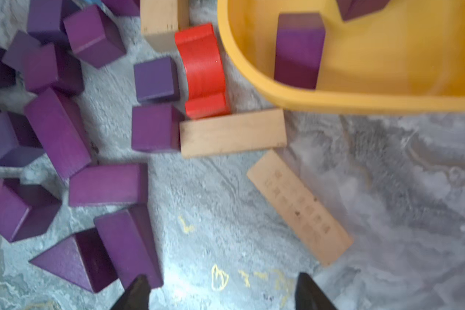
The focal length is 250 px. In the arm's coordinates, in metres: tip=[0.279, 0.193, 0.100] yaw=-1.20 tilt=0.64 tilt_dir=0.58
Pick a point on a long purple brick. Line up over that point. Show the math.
Long purple brick: at (103, 184)
Where the gripper would land: (238, 242)
Offset right in the image ~ -0.101 m
Offset up in the image ~ 0.039 m
Image right, in the arm's axes = (cos(yaw), sin(yaw)) = (cos(-1.20), sin(-1.20)) = (0.362, -0.932)
Image up, in the arm's axes = (-sin(yaw), cos(yaw)) = (0.932, 0.362)
Move = offset right * image right + offset up * image up = -0.101 * (0.362, -0.932) + 0.039 * (0.932, 0.362) = (0.000, 0.108) m
New position = tip + move = (0.279, 0.193) + (0.000, 0.108) = (0.279, 0.301) m
Length of the move = sqrt(0.000**2 + 0.108**2) = 0.108 m
Lined up before moving (within 0.02 m)? 0.108 >= 0.02, so no
